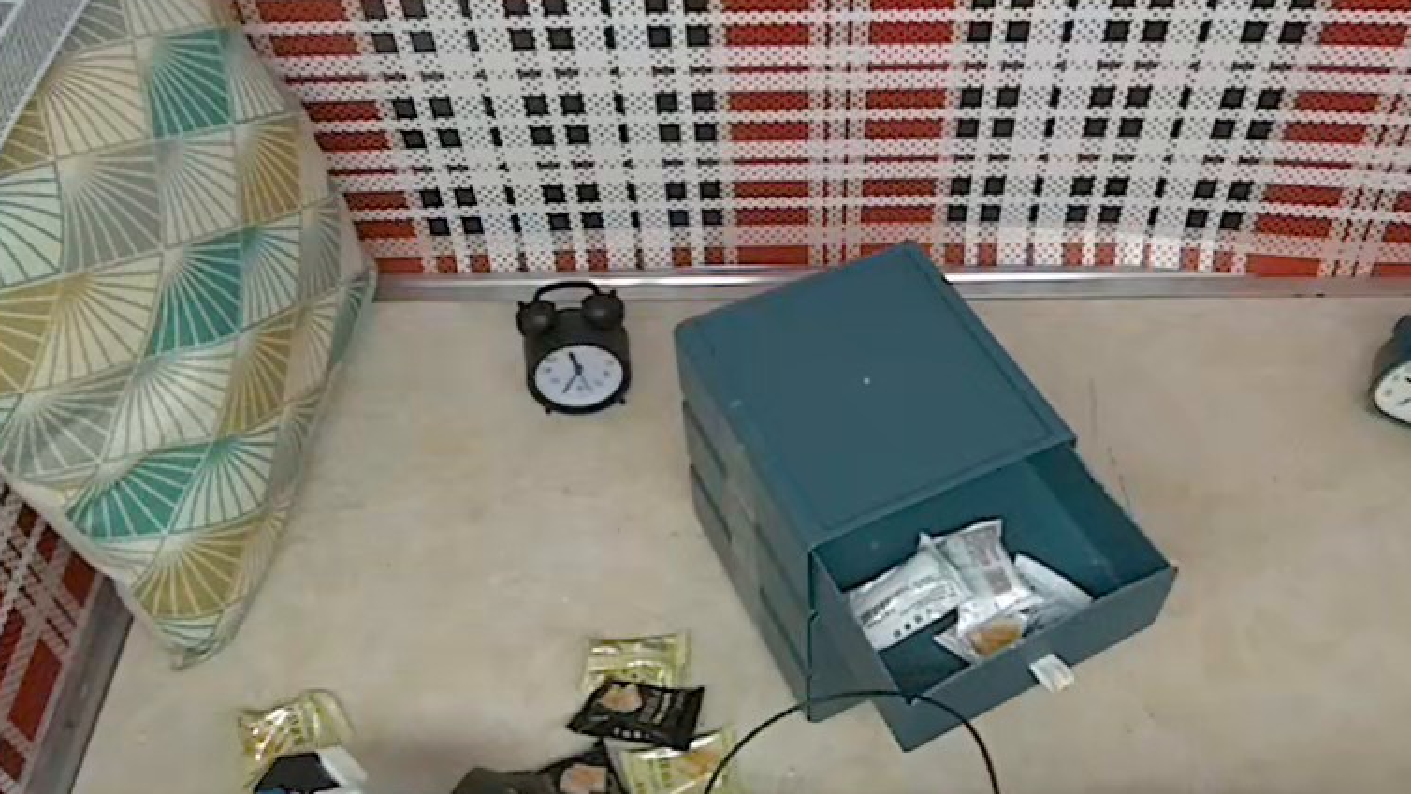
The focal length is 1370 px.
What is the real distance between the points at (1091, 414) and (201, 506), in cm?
69.2
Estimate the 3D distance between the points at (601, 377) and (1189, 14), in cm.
55.5
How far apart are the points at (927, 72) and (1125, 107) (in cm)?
17.8
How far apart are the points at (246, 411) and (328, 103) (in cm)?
32.1
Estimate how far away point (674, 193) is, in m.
1.239
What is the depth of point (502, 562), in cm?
107.5
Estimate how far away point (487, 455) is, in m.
1.126
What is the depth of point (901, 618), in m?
0.816
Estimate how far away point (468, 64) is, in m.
1.124
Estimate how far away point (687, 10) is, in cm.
108.3
